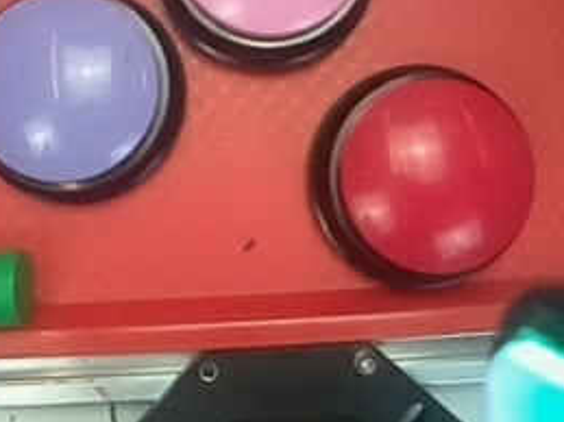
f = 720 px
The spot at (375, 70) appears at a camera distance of 29.3cm.
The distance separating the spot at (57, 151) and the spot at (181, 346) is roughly 8.7cm.
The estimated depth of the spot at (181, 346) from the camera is 27.6cm.
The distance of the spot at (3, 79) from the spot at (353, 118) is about 12.9cm.
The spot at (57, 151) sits 25.0cm from the camera.
